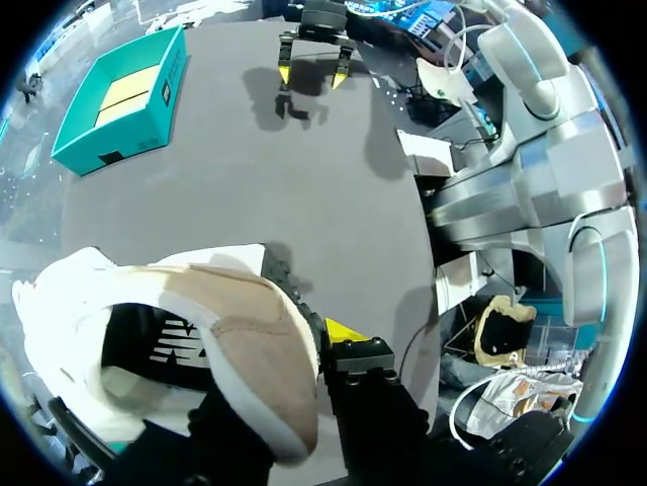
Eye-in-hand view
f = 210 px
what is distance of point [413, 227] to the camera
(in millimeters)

511

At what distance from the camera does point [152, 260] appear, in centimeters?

32.9

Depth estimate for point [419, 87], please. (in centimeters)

162.2

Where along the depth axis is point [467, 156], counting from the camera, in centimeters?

92.5

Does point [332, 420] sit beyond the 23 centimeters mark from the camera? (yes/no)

Yes

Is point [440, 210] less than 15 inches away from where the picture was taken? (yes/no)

No

